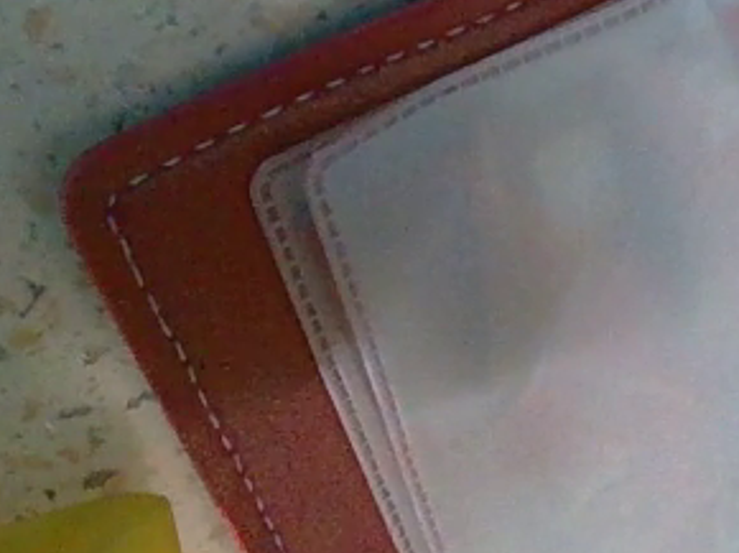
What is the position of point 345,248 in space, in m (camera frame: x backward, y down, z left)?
(-0.089, -0.003, 0.002)

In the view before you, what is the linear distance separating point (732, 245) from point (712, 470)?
3.4 centimetres

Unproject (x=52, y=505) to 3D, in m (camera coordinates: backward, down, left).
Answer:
(-0.098, 0.021, 0.029)

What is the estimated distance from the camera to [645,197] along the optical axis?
100mm

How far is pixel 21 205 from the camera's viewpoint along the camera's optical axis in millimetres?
84

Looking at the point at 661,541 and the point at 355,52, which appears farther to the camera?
the point at 661,541

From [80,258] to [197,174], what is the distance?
14mm

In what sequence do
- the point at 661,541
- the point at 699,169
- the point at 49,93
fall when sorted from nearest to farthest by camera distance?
the point at 49,93
the point at 699,169
the point at 661,541

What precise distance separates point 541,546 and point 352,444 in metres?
0.03

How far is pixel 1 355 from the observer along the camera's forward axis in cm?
8.9

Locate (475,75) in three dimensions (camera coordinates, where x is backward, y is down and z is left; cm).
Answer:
(-8.7, -1.8, -0.9)

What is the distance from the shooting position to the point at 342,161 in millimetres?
85

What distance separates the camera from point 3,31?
77 millimetres

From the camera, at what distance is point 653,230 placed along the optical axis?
102mm

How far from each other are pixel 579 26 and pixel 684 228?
0.03 metres

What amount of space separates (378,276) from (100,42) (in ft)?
0.10

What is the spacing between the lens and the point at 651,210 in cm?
10.1

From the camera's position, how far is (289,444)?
3.87 inches

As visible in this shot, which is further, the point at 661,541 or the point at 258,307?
the point at 661,541

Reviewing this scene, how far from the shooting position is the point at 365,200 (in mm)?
88

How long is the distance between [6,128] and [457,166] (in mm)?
38

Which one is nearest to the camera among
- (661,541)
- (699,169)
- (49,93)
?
(49,93)
